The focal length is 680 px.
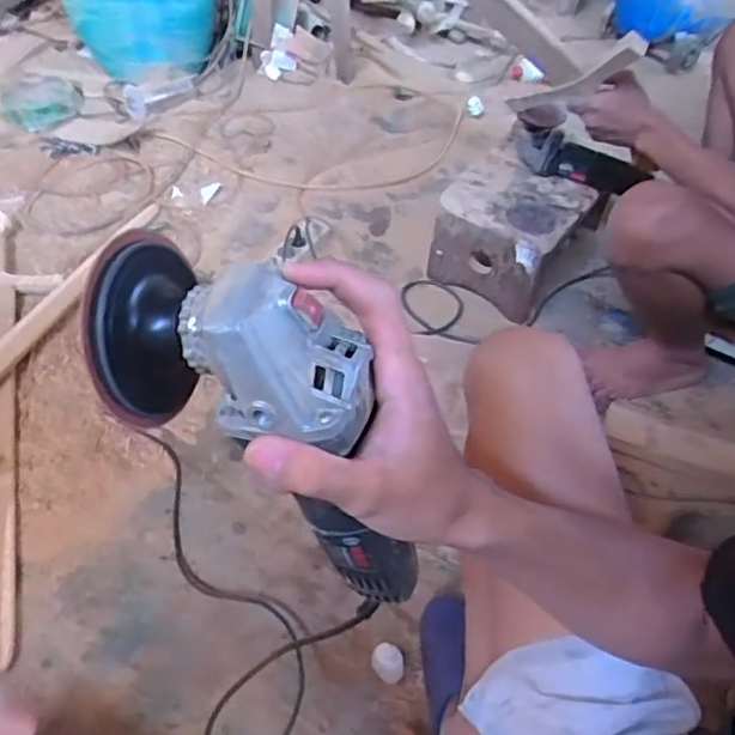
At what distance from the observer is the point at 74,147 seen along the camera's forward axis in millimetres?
1605

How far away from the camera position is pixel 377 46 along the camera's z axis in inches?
77.94

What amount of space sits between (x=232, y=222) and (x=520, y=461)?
1.080 metres

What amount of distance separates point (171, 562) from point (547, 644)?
596 millimetres

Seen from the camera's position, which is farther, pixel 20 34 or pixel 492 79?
pixel 20 34

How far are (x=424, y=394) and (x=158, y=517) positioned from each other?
777mm

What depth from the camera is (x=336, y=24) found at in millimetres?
2003

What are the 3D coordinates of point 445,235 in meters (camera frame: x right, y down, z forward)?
(0.150, -0.252, 1.296)

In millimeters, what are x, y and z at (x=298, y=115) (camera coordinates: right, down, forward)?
(-178, -652, 1759)

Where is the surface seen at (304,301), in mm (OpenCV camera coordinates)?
(-28, -30, 306)

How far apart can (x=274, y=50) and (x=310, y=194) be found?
0.624 metres

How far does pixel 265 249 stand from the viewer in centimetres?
142.2

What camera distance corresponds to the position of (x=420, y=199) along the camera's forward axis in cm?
156.0

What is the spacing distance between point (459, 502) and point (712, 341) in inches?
39.96

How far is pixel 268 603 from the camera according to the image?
0.937 m

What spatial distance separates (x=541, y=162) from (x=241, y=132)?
790 millimetres

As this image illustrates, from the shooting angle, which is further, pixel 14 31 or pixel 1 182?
pixel 14 31

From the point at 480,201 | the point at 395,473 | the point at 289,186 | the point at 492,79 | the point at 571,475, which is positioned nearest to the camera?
the point at 395,473

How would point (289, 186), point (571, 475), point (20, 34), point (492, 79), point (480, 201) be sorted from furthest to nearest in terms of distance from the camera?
point (20, 34) > point (492, 79) > point (289, 186) > point (480, 201) > point (571, 475)

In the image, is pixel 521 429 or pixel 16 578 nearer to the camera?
pixel 521 429

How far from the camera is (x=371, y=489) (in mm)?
319

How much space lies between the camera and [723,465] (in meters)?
1.101

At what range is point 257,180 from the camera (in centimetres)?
157.2
